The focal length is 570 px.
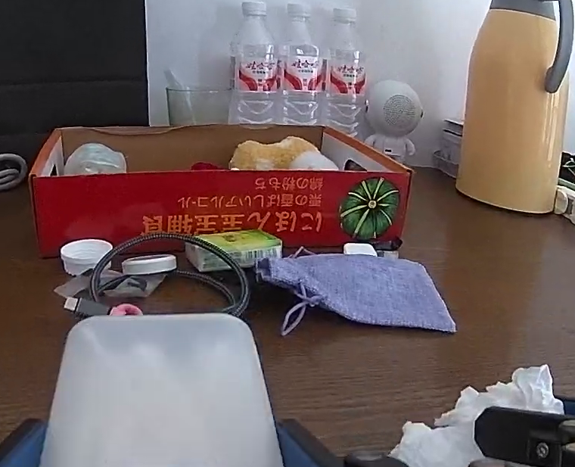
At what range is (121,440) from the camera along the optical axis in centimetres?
12.1

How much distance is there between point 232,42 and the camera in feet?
2.442

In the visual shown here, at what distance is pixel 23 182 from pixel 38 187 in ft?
0.851

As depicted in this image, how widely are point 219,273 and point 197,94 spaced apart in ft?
1.240

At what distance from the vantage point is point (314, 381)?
315mm

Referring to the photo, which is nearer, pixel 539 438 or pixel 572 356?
pixel 539 438

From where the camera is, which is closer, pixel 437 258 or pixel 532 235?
pixel 437 258

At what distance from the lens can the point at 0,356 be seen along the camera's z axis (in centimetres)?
30.0

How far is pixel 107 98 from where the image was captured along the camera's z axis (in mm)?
641

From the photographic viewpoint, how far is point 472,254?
0.531m

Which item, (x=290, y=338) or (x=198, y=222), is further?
(x=198, y=222)

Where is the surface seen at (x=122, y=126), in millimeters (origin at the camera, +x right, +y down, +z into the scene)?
(-195, -131, 656)

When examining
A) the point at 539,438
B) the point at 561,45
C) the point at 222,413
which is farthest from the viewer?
the point at 561,45

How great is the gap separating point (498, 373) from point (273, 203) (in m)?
0.232

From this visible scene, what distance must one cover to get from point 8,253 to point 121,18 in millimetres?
323

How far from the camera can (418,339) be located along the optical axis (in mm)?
371

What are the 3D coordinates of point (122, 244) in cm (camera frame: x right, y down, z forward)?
(-12.3, 0.7, 41.2)

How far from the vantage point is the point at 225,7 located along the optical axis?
0.745 metres

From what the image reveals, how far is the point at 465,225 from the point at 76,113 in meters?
0.471

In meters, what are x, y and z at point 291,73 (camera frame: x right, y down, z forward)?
(0.011, -0.215, 0.745)

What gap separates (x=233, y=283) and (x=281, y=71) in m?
0.415

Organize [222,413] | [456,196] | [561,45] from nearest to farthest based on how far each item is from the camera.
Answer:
[222,413], [561,45], [456,196]

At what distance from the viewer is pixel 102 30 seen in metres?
0.614
